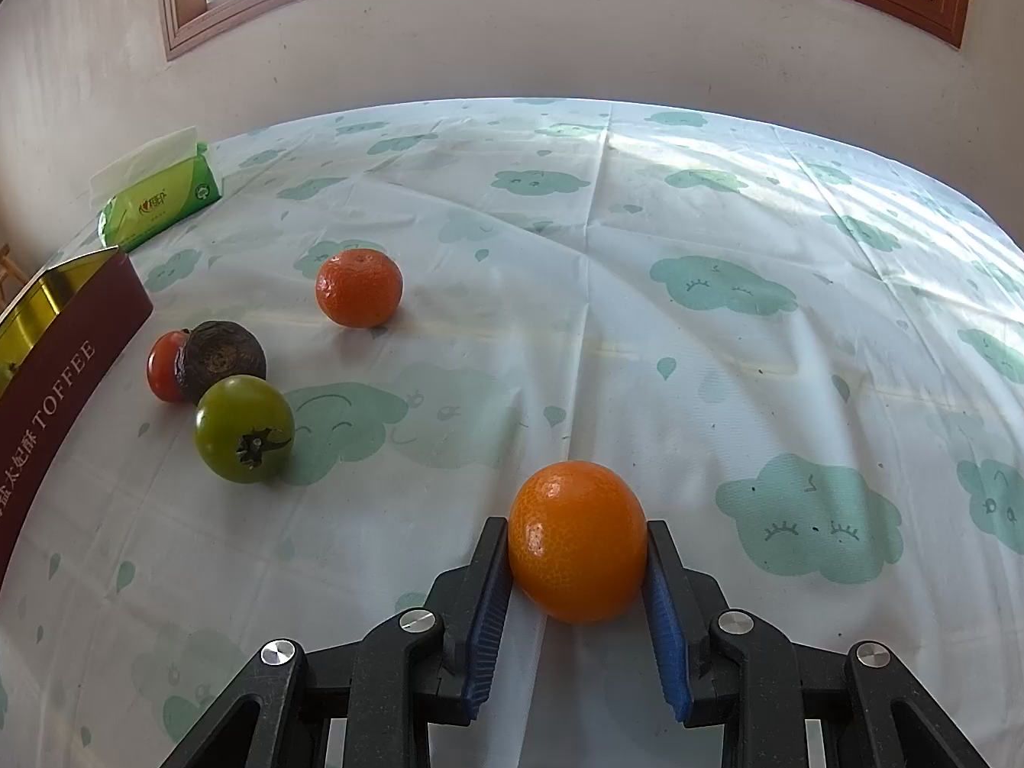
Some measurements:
After rotating the image 180 degrees, does the red tomato at <170, 395> appear to the left of the small orange fruit at <577, 529>?
A: no
B: yes
A
If a pointer landed on the small orange fruit at <577, 529> when it was meant for the green tomato at <242, 426>, which direction would correct it, left or right?
A: left
B: right
A
Where would you grab the green tomato at <242, 426>, its right or left side, to pull it in toward the middle of the image?
A: left
B: right
B
